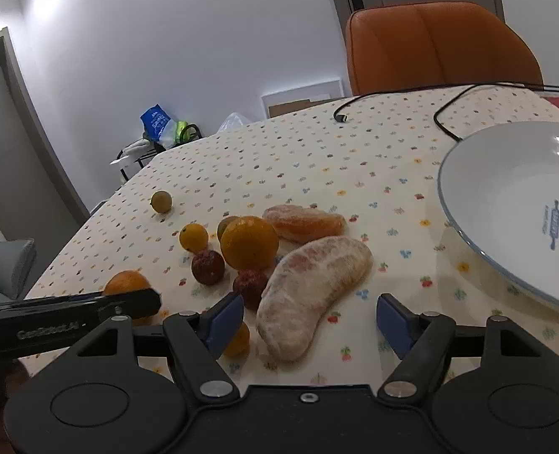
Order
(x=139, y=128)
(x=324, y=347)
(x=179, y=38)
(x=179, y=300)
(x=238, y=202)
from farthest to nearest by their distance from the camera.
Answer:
(x=139, y=128) > (x=179, y=38) > (x=238, y=202) > (x=179, y=300) > (x=324, y=347)

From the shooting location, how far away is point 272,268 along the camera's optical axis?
8.47 inches

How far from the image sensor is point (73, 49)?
65.58 inches

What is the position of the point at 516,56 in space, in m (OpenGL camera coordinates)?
(0.503, 0.375, -0.457)

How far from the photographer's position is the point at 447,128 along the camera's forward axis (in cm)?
30.0

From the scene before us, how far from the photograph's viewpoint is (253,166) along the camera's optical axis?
0.370 meters

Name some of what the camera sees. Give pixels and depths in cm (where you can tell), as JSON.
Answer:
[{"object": "white bowl", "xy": [510, 165], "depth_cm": 19.1}, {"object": "small yellow fruit", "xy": [237, 341]}, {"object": "peeled pomelo segment", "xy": [313, 297], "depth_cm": 16.9}]

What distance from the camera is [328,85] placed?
1.530 metres

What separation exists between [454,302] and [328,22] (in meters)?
1.613

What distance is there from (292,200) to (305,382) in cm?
17.6

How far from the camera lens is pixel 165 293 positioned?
233 mm

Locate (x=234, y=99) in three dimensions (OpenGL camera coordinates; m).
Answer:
(-0.275, 0.744, -1.722)

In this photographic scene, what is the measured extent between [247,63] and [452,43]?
1298mm

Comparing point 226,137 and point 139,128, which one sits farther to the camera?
point 139,128

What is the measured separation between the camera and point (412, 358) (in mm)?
66

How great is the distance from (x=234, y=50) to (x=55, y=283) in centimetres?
161.0

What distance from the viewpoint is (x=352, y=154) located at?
0.315 m

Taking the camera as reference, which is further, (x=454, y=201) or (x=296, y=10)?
(x=296, y=10)
